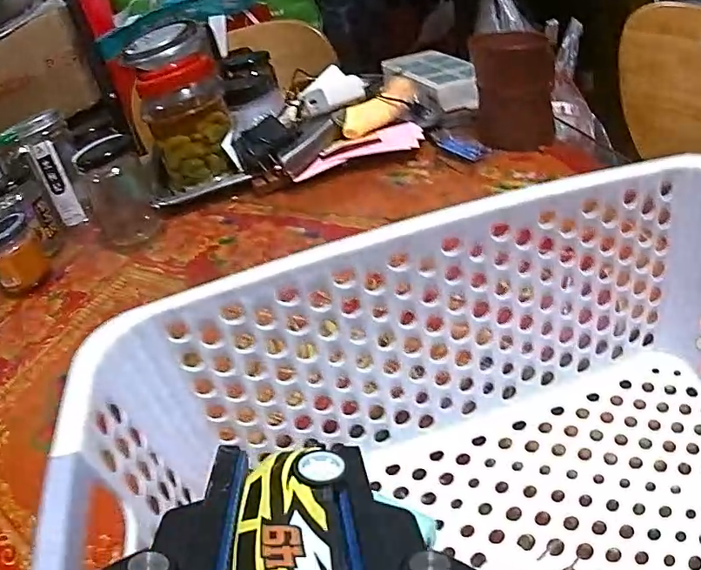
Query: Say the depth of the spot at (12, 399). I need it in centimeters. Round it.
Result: It's about 38 cm away.
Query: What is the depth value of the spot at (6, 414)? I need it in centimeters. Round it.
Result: Estimated at 36 cm.
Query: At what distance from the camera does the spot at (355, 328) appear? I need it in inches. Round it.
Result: The spot at (355, 328) sits about 9 in away.
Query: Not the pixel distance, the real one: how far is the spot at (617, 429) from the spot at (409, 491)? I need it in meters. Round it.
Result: Around 0.12 m, point to point.
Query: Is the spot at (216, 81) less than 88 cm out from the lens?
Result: Yes.
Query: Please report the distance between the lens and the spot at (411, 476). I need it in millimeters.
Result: Around 257 mm.
